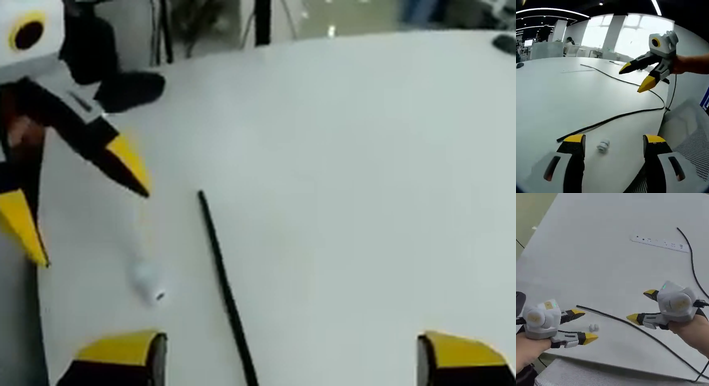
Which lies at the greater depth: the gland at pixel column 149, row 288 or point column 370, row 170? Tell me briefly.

Looks like point column 370, row 170.

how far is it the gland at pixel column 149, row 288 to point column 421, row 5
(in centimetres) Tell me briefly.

About 313.0 centimetres, straight-line.

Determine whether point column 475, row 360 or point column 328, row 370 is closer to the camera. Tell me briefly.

Point column 475, row 360, I think.

